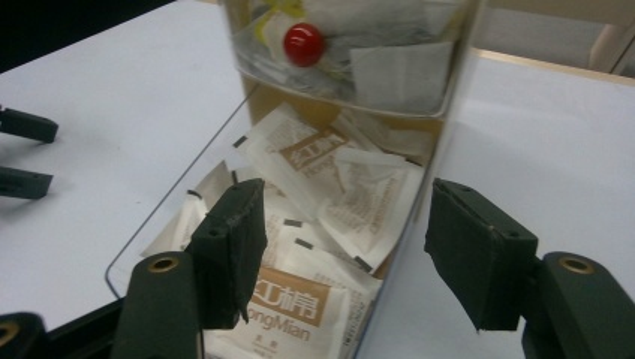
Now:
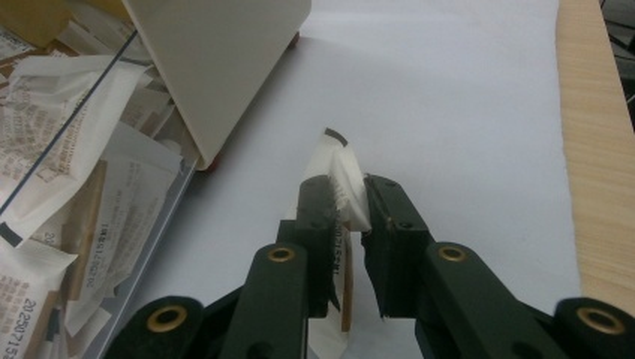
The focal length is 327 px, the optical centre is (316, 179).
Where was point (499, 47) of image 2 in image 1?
[619, 153]
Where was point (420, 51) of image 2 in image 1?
[549, 147]
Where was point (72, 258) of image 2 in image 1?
[379, 281]
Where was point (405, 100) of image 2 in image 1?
[542, 190]
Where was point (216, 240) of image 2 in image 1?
[414, 277]
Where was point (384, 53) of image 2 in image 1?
[519, 144]
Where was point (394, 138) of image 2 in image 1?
[538, 220]
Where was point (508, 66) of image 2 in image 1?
[629, 172]
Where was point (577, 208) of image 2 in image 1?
out of view
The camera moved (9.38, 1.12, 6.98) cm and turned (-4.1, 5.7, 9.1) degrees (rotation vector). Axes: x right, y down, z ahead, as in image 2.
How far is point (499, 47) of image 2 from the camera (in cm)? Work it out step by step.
Match in image 1: (619, 153)
Lens distortion: small
With the camera's turn undone = (619, 153) rotated by (4.1, -5.7, -9.1) degrees = (558, 90)
Shift in x = 558 − 499 = 59 px
Pixels from centre = 558 − 316 = 242 px
Depth = (focal length × move right − pixels from centre × move ahead) ÷ shift = (327 × 9.38 − 242 × 6.98) ÷ 59 = (3067.26 − 1689.16) ÷ 59 = 1378.1 ÷ 59 = 23.4 cm
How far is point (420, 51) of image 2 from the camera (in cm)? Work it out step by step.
Match in image 1: (549, 147)
Lens distortion: small
With the camera's turn undone = (549, 147) rotated by (4.1, -5.7, -9.1) degrees = (497, 94)
Shift in x = 497 − 420 = 77 px
Pixels from centre = 497 − 316 = 181 px
Depth = (focal length × move right − pixels from centre × move ahead) ÷ shift = (327 × 9.38 − 181 × 6.98) ÷ 77 = (3067.26 − 1263.38) ÷ 77 = 1803.88 ÷ 77 = 23.4 cm
